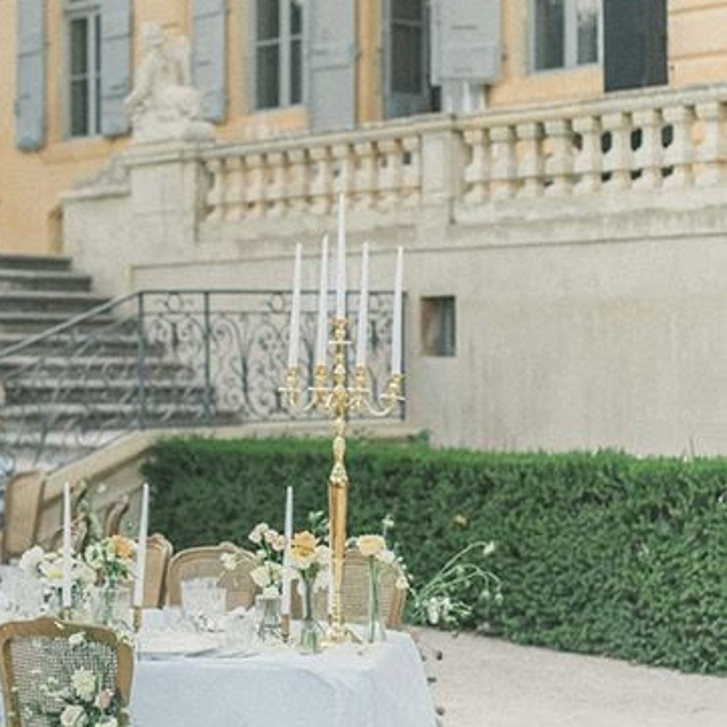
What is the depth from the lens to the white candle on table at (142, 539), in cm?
642.8
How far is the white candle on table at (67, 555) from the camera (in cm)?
617.6
